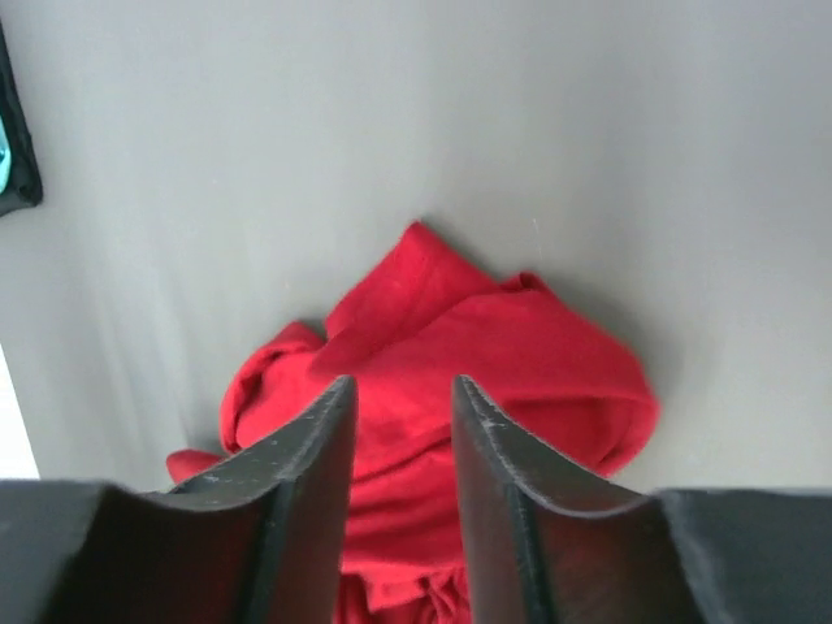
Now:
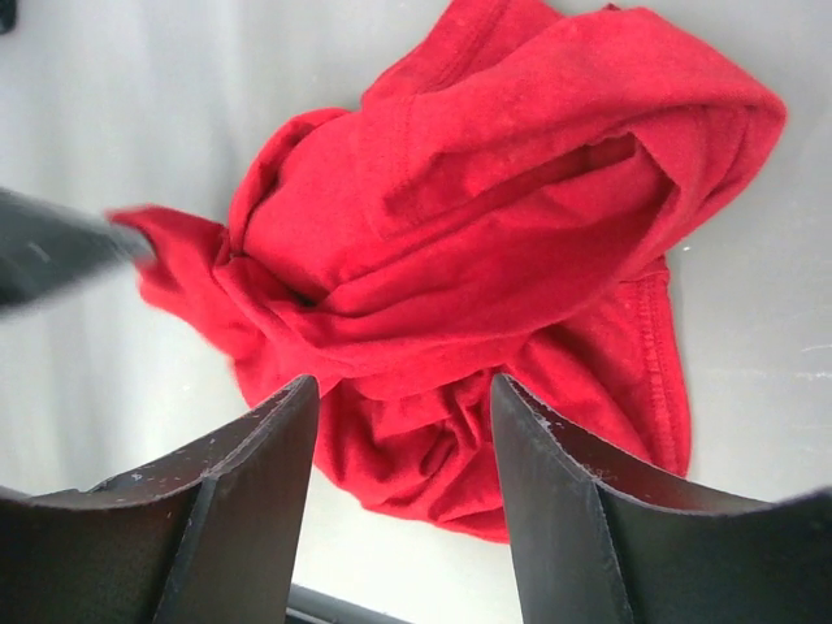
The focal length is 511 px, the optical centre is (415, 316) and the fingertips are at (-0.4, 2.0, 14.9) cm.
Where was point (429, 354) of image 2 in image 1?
[402, 551]
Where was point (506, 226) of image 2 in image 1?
[441, 464]
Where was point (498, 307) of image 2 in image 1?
[448, 528]
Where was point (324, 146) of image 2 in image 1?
[294, 376]
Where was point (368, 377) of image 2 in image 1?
[356, 565]
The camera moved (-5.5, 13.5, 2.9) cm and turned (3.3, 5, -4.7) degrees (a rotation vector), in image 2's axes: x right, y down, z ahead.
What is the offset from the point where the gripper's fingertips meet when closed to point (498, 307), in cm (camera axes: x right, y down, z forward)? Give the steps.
Same point in image 1: (448, 528)
Lens distortion: small
Without the rotation = (448, 528) rotated by (-3.3, -5, 4.7) degrees = (385, 563)
Disparity in y = 563 − 307 = 256 px
Pixels from centre = 563 − 316 = 247 px
Depth = (focal length × move down − pixels from centre × move ahead) / disparity = (511 × 13.5 − 247 × 2.9) / 256 = (6898.5 − 716.3) / 256 = 6182.2 / 256 = 24.1 cm
Right of the camera = (x − centre x) × depth / focal length = (498 − 415) × 24.1 / 511 = 3.9 cm
Down from the camera = (y − centre y) × depth / focal length = (307 − 316) × 24.1 / 511 = -0.4 cm
Offset = (right, down, depth) − fingertips = (3.9, -0.4, 24.1) − (-0.4, 2.0, 14.9) = (4.3, -2.4, 9.2) cm
If I closed now, would that point be between the fingertips? no
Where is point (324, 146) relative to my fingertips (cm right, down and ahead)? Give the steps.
Same point in image 1: (294, 376)
Lens distortion: small
Without the rotation = (294, 376) rotated by (-3.3, -5, 4.7) degrees = (239, 396)
Disparity in y = 396 − 146 = 250 px
Pixels from centre = 396 − 316 = 80 px
Depth = (focal length × move down − pixels from centre × move ahead) / disparity = (511 × 13.5 − 80 × 2.9) / 250 = (6898.5 − 232) / 250 = 6666.5 / 250 = 26.7 cm
Right of the camera = (x − centre x) × depth / focal length = (324 − 415) × 26.7 / 511 = -4.8 cm
Down from the camera = (y − centre y) × depth / focal length = (146 − 316) × 26.7 / 511 = -8.9 cm
Offset = (right, down, depth) − fingertips = (-4.8, -8.9, 26.7) − (-0.4, 2.0, 14.9) = (-4.4, -10.9, 11.8) cm
If I closed now, would that point be between the fingertips? no
